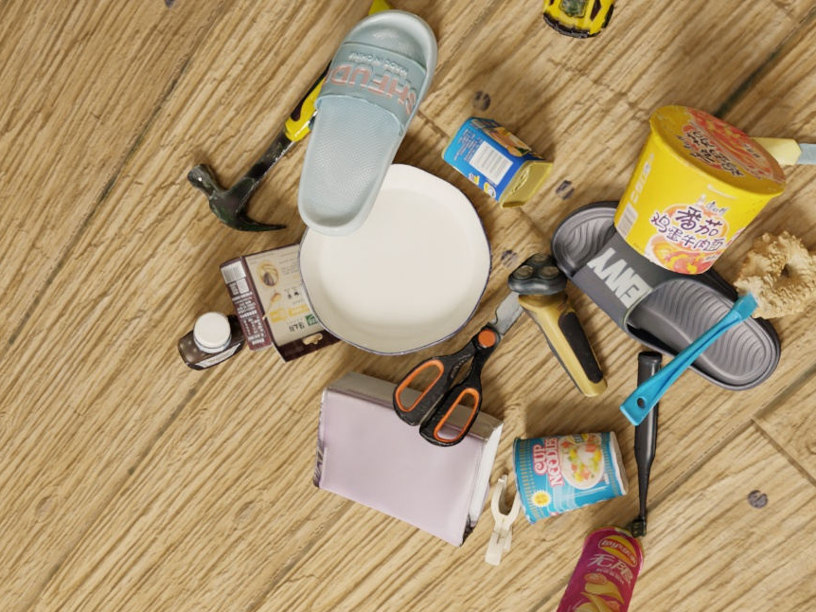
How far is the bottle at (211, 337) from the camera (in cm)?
99.5
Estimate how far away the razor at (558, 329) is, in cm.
92.3
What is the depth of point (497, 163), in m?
0.864
